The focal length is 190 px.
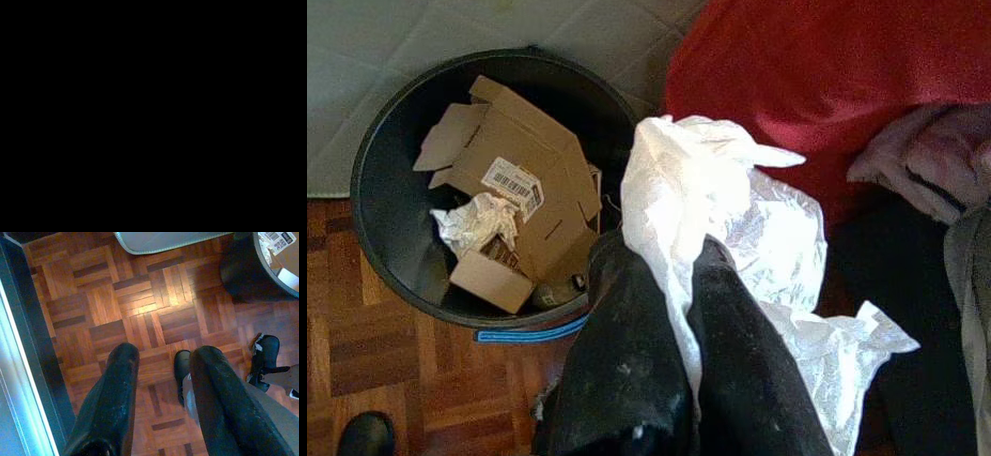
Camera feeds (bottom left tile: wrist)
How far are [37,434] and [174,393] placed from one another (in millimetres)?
455

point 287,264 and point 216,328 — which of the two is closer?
point 287,264

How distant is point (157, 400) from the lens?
667mm

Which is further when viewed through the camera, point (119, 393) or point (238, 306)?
point (238, 306)

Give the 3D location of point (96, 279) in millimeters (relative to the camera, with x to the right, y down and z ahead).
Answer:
(-184, -214, 632)

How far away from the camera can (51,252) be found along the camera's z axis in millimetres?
626

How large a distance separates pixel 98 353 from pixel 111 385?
0.623 meters

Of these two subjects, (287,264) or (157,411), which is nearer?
(287,264)

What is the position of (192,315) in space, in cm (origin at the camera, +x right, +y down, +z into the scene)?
(13.6, -9.4, 63.6)

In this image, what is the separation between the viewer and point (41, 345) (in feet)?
2.020

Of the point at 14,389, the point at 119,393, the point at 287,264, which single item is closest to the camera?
the point at 119,393

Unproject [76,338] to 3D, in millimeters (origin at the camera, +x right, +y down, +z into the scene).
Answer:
(-260, -17, 660)

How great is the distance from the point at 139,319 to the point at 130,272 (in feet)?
0.503

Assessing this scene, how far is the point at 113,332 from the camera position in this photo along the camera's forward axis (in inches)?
25.62

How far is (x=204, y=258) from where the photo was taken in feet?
1.994

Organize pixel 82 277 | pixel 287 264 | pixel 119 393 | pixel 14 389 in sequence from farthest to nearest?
pixel 82 277
pixel 14 389
pixel 287 264
pixel 119 393

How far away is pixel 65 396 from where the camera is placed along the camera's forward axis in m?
0.671

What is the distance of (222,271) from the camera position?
58.3 centimetres

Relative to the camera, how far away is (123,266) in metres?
0.621

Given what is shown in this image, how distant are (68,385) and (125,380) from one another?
702 mm

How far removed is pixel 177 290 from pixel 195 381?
0.570 m

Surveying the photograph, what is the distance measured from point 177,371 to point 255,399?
0.572 meters

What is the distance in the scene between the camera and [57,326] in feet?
2.162
